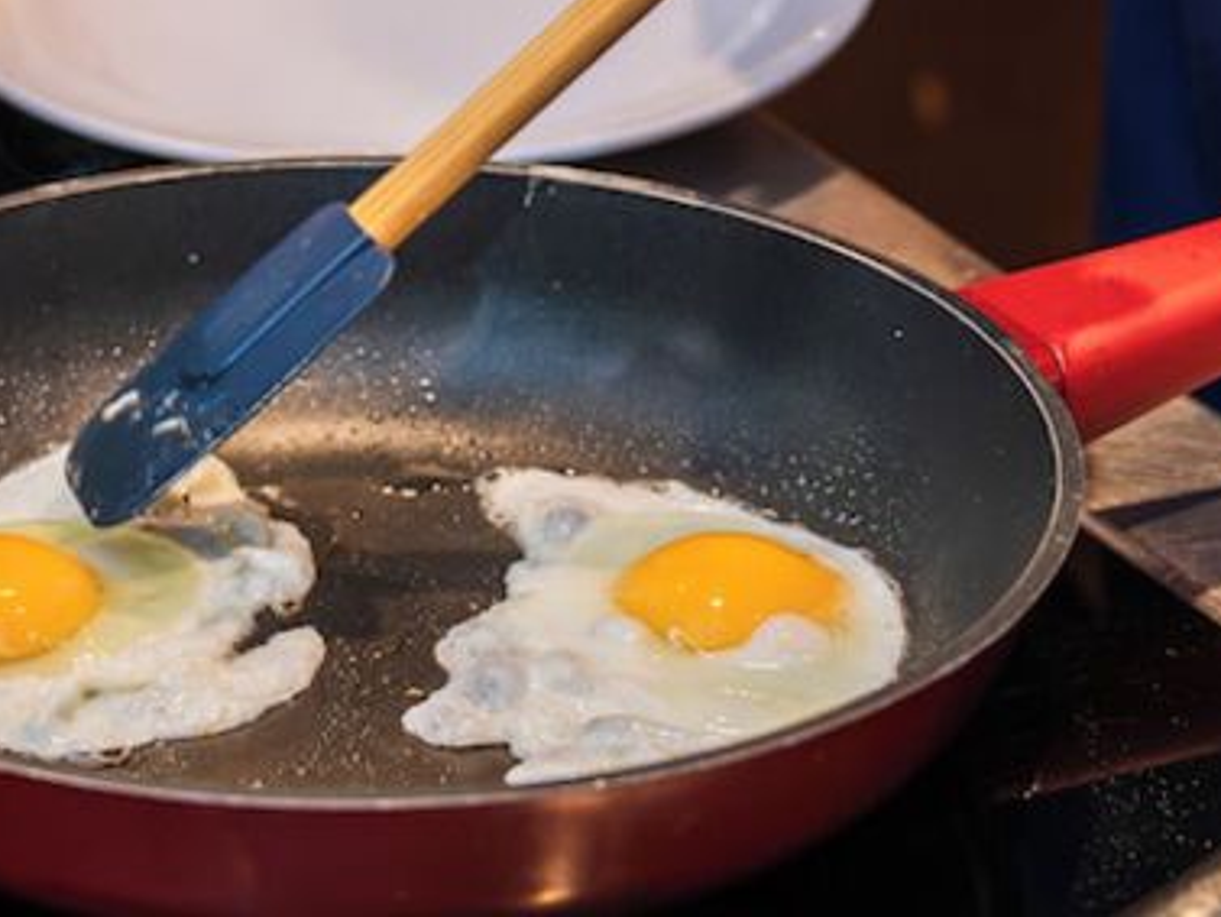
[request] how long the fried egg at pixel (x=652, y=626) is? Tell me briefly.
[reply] Roughly 4.0 in.
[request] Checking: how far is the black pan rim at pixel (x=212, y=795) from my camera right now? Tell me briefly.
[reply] Around 37.9 in.
